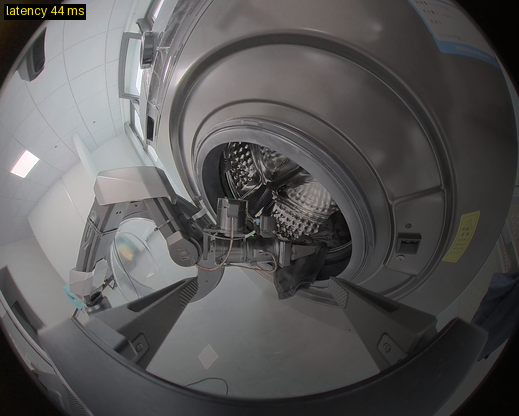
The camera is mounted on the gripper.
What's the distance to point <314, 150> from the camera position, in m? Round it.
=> Looks like 0.10 metres.
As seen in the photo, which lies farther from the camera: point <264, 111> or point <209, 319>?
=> Farther: point <209, 319>
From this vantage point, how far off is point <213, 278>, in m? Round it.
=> Depth: 0.40 metres.
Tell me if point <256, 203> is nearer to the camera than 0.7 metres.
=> yes
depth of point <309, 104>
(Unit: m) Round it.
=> Estimated at 0.08 metres.
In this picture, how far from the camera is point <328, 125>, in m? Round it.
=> It's about 0.08 metres away.
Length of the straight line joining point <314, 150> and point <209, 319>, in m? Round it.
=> About 0.85 metres.
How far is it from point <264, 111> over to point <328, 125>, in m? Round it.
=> They're about 0.05 metres apart.
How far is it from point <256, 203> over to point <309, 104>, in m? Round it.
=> It comes to 0.42 metres.
